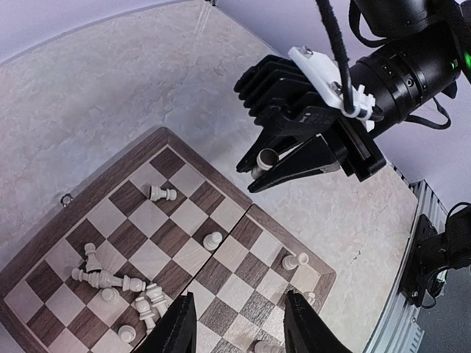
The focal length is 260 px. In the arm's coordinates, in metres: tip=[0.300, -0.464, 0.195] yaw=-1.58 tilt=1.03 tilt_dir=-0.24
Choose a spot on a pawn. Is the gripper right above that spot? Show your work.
Pawn: at (211, 240)
Where the gripper would land: (176, 309)
Error right in the image: about 0.024 m
Error up in the image: about 0.067 m
Image right, in the arm's axes = (cos(yaw), sin(yaw)) = (cos(-1.58), sin(-1.58)) = (-0.009, -1.000)
Image up, in the arm's axes = (-sin(yaw), cos(yaw)) = (1.000, -0.009)
Move = error right * image right + error up * image up = 0.024 * (-0.009, -1.000) + 0.067 * (1.000, -0.009) = (0.067, -0.025) m
Target = tip + move = (0.300, -0.464) + (0.067, -0.025) = (0.367, -0.489) m
Length of the move = sqrt(0.067^2 + (-0.025)^2) = 0.072 m
Lined up (within 0.02 m)? 0.072 >= 0.02, so no
